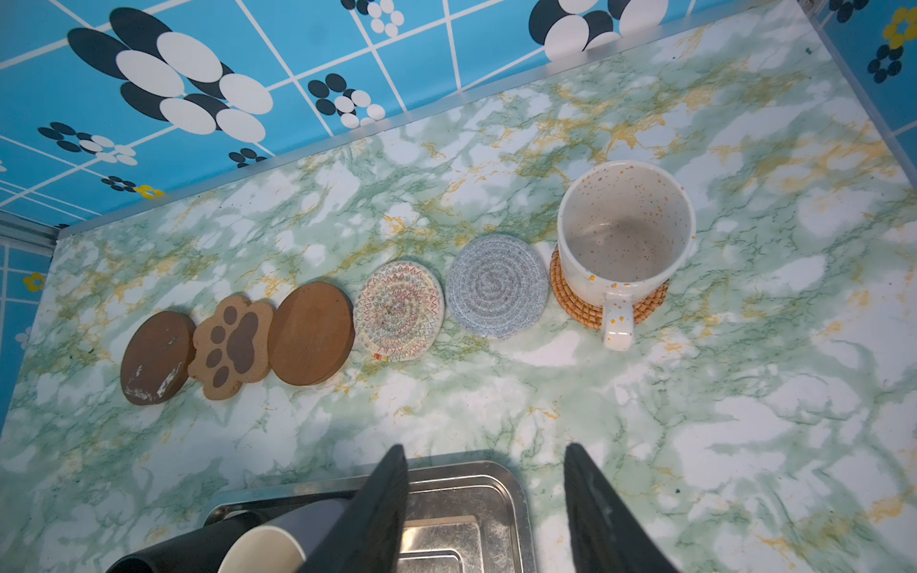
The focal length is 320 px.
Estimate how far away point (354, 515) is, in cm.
6.5
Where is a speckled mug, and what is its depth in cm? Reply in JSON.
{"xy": [625, 216], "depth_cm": 29.4}
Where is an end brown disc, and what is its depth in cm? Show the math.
Location: (310, 337)
Endpoints: (303, 285), (317, 383)
Size in the image = sqrt((317 - 303)**2 + (383 - 285)**2) = 99 px
Physical size ~ 10.9 cm
Depth = focal length * physical size / size in the image = 320 * 10.9 / 99 = 35.2 cm
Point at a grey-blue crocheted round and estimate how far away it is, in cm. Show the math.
Location: (498, 285)
Endpoints: (481, 335), (514, 237)
Size in the image = sqrt((514 - 481)**2 + (335 - 237)**2) = 103 px
Physical size ~ 10.2 cm
Depth = focal length * physical size / size in the image = 320 * 10.2 / 103 = 31.7 cm
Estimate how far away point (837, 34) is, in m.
0.354
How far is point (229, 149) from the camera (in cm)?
48.3
